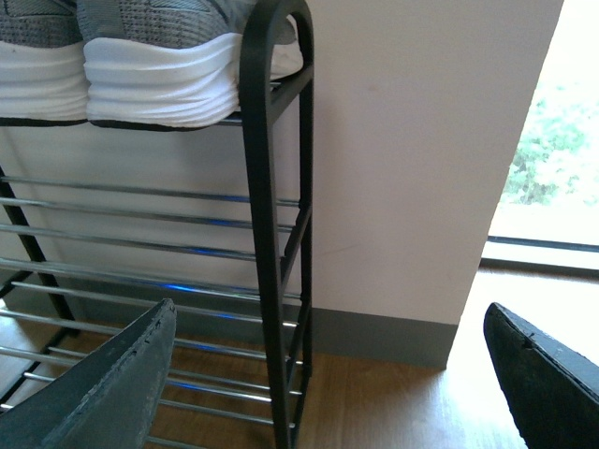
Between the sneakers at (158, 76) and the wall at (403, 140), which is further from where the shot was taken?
the wall
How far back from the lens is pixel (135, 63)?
Pixel (135, 63) sits about 20.6 centimetres away.
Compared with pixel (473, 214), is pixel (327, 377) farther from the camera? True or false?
true
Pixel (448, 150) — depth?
Somewhere near 42.0 centimetres.
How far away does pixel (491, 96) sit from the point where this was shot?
Roughly 38.3 centimetres from the viewpoint.
